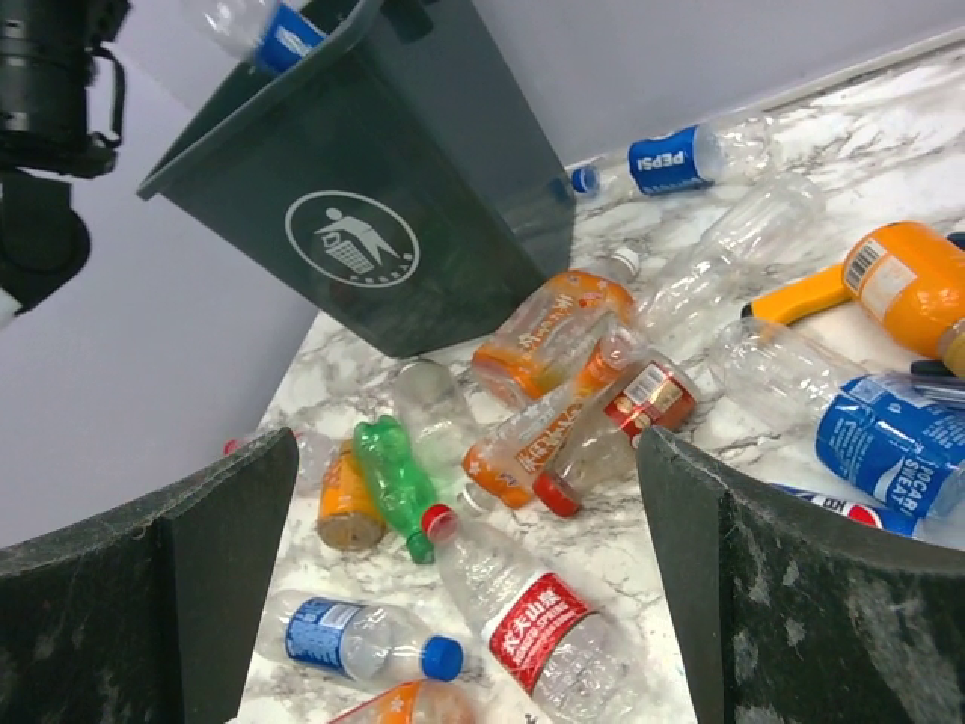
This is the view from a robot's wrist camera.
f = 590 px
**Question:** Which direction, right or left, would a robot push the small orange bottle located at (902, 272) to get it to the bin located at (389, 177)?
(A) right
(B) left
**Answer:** B

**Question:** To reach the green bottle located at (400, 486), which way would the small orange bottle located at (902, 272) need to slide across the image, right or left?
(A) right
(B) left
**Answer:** B

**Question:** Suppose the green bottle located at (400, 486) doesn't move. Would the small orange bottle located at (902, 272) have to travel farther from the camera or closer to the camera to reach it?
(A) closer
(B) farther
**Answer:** B

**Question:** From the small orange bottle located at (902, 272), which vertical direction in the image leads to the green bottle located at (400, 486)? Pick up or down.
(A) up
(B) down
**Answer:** B

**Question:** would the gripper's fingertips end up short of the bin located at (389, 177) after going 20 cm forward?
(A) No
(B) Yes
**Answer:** B

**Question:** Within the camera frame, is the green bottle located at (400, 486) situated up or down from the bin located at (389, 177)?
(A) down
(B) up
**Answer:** A

